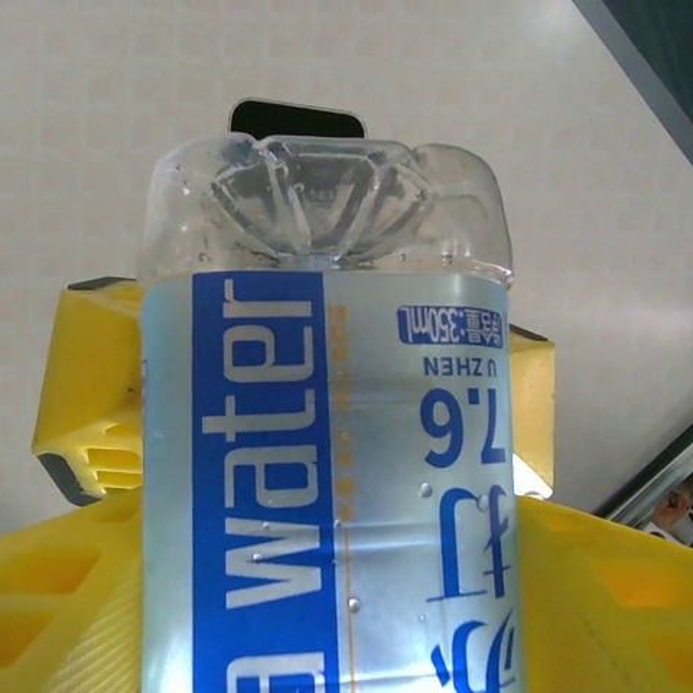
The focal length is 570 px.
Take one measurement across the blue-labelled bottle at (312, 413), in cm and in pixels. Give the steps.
Actual size ~ 4.7 cm
Edge pixels: (144, 415), (509, 412)
Apparent size = sqrt((509 - 144)**2 + (415 - 412)**2) = 365 px
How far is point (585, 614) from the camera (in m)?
0.061
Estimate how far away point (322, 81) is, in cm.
65.5
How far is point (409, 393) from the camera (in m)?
0.069
